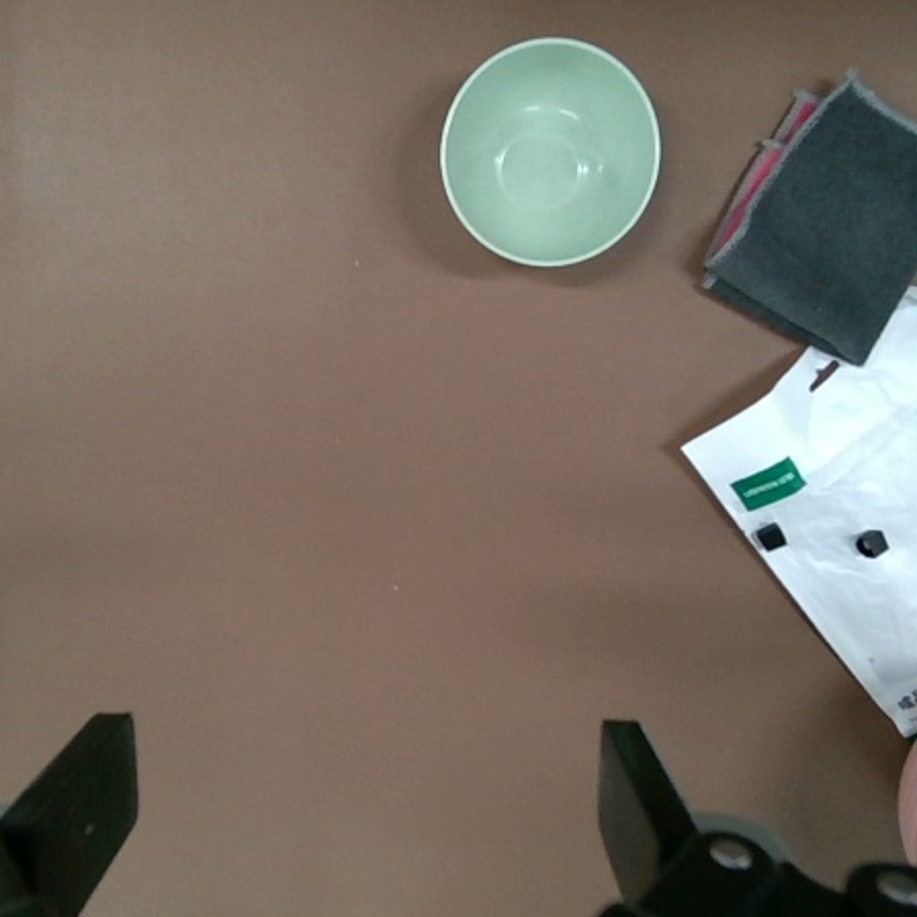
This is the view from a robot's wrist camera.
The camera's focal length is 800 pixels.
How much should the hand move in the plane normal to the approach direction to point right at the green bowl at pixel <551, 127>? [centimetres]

8.9 right and 21.5 up

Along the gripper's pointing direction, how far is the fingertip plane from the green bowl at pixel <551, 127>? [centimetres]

33.5

